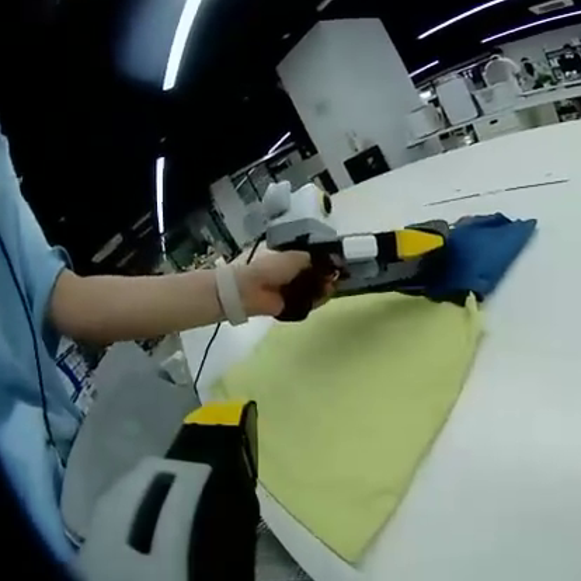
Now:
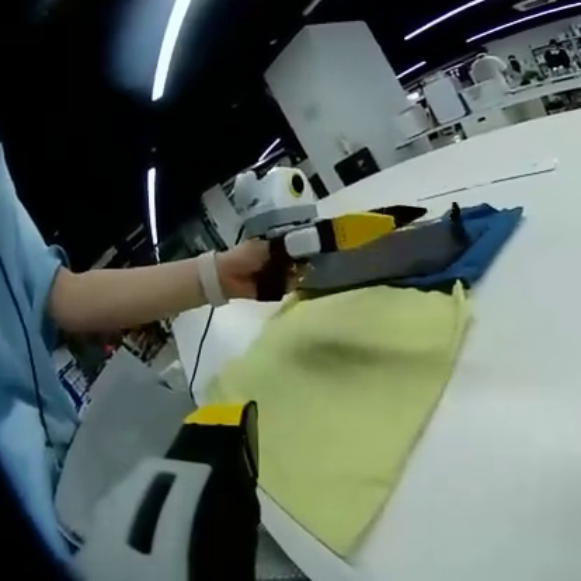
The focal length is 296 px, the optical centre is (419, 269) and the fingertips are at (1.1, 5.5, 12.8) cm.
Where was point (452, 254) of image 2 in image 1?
[464, 264]
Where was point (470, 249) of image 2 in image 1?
[483, 259]
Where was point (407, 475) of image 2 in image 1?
[416, 483]
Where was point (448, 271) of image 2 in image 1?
[460, 282]
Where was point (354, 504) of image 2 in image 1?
[363, 512]
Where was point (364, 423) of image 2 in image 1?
[374, 431]
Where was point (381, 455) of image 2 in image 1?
[391, 464]
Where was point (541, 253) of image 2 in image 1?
[553, 267]
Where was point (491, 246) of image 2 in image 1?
[504, 257]
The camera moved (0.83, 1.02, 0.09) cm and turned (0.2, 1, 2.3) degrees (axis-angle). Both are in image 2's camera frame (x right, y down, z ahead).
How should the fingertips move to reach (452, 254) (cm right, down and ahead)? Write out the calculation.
Same point in image 1: (464, 264)
Lens distortion: small
With the camera's turn undone = (464, 264) rotated by (-0.2, -1, -2.3) degrees = (459, 263)
Parallax in y = 263 - 254 = 9 px, too small to triangulate
Depth ~ 32.6 cm
Right of the camera = (x - centre x) * depth / focal length = (452 - 419) * 32.6 / 296 = 3.6 cm
Down from the camera = (y - centre y) * depth / focal length = (254 - 269) * 32.6 / 296 = -1.7 cm
From the fingertips = (right, down, depth) - fingertips = (3.6, -1.7, 32.6) - (1.1, 5.5, 12.8) = (2.5, -7.2, 19.8) cm
Between the fingers? no
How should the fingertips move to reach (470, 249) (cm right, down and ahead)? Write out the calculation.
Same point in image 1: (483, 259)
Lens distortion: small
With the camera's turn undone = (483, 259) rotated by (-0.2, -1, -2.3) degrees = (477, 258)
Parallax in y = 258 - 249 = 9 px, too small to triangulate
Depth ~ 31.8 cm
Right of the camera = (x - centre x) * depth / focal length = (470 - 419) * 31.8 / 296 = 5.5 cm
Down from the camera = (y - centre y) * depth / focal length = (249 - 269) * 31.8 / 296 = -2.1 cm
From the fingertips = (right, down, depth) - fingertips = (5.5, -2.1, 31.8) - (1.1, 5.5, 12.8) = (4.4, -7.6, 19.0) cm
Between the fingers? no
